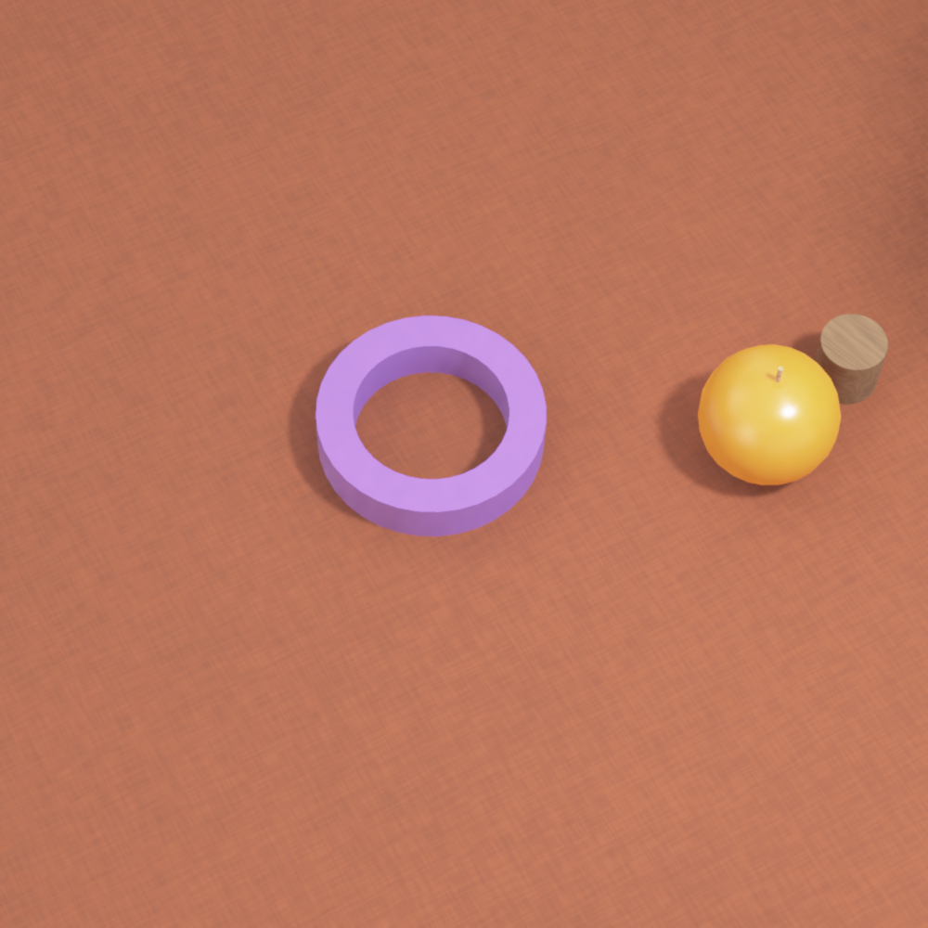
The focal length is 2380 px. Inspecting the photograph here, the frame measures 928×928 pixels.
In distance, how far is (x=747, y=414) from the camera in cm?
111.6

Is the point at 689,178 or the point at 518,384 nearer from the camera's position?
the point at 518,384

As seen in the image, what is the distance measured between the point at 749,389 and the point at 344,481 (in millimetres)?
197

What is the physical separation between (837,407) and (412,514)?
0.209m

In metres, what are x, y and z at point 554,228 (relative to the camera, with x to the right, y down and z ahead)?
(0.047, -0.123, 1.238)

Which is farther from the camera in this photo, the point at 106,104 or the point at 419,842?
the point at 106,104

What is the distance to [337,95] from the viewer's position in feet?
4.199

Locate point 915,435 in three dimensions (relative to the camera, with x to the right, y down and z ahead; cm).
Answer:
(22.4, -1.4, 117.8)

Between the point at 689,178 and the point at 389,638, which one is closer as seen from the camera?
the point at 389,638

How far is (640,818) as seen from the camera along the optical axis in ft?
3.520

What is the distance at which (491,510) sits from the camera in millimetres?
1139

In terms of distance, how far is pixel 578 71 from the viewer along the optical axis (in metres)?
1.291

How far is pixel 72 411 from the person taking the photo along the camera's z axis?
3.857ft

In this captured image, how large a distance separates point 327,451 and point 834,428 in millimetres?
242

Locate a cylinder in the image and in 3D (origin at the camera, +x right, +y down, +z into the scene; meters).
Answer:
(852, 355), at (0.190, -0.053, 1.163)

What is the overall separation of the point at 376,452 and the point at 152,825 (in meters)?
0.218

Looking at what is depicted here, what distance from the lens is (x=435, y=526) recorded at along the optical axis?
113.6 cm

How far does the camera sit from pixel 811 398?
3.669 ft
